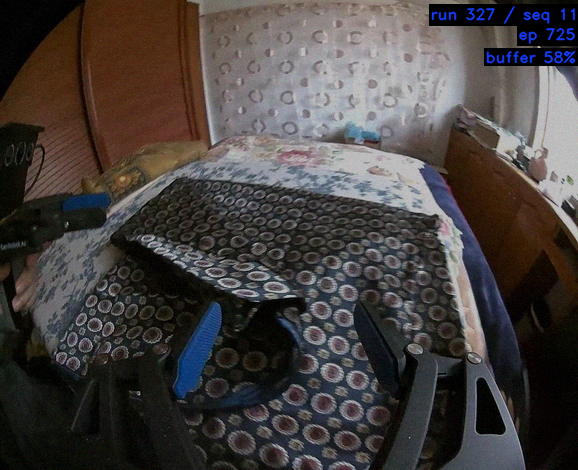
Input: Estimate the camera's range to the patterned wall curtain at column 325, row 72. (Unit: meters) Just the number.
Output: 1.45
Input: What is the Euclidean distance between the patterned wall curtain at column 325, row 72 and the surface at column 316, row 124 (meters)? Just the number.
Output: 0.50
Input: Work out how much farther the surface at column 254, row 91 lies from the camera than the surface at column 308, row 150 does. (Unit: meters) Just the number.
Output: 0.46
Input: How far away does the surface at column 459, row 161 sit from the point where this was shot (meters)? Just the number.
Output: 1.32
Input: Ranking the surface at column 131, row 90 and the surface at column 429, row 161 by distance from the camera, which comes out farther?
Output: surface at column 429, row 161
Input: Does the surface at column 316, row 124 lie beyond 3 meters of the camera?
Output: no
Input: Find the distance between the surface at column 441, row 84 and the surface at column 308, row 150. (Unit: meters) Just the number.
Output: 1.44
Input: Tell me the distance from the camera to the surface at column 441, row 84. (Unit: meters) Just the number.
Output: 1.18
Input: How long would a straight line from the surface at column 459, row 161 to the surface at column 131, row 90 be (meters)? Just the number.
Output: 2.22
